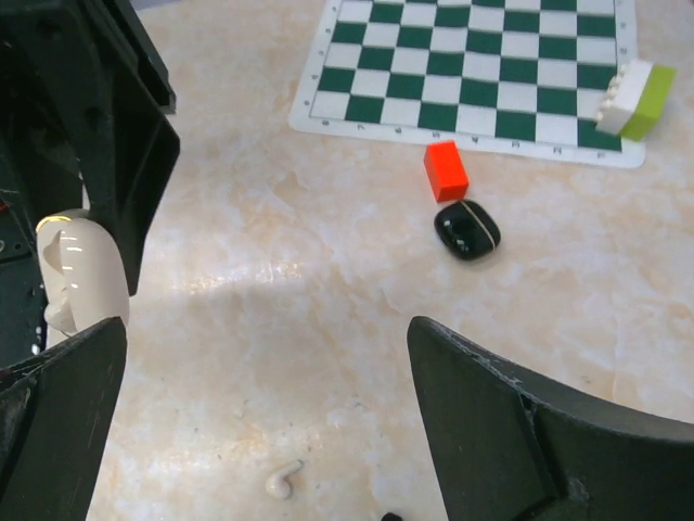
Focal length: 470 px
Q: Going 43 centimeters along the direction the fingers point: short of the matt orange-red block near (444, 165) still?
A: no
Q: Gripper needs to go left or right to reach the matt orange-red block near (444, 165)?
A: Confirmed: right.
